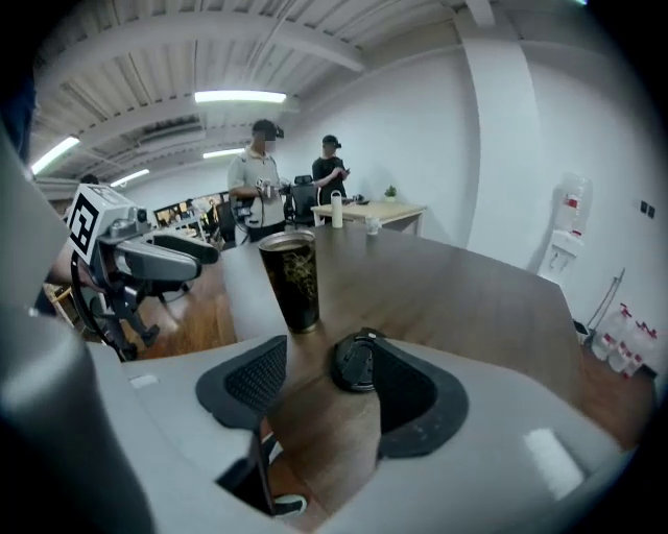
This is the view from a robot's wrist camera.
### Depth of the lid at (355, 364) from the viewer? Answer in metres. Number only.
0.173

### Estimate the camera's range to the cup at (290, 281). Answer in metres. Number only.
0.217

### Is it the case that the spot at pixel (390, 204) is closer to the camera than the spot at pixel (358, 380)? Yes or no?
no

### Identify the one closer to the camera: the spot at pixel (382, 316) or the spot at pixel (313, 147).
spot at pixel (382, 316)

### Checking: how far is the spot at pixel (395, 199) from my camera right now? Answer in metres. Number only.
1.861

